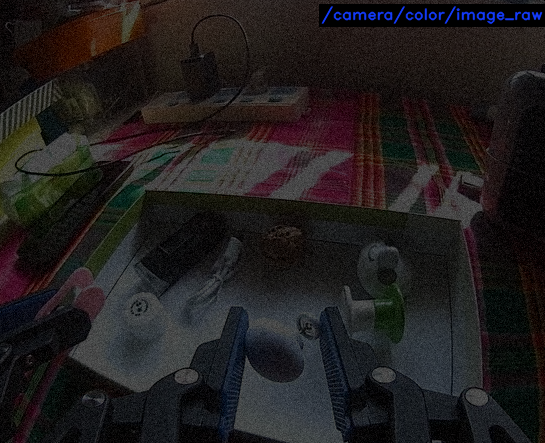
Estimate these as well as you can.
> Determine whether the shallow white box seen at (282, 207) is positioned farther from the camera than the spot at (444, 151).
no
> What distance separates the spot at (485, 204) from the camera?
209 millimeters
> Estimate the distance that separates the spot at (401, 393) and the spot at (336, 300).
120 millimeters
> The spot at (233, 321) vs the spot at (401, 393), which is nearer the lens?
the spot at (401, 393)
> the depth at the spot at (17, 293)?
219 millimeters
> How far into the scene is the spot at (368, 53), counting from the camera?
435 millimeters
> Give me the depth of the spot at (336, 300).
185 millimeters
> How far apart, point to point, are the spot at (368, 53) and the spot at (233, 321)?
482 millimeters
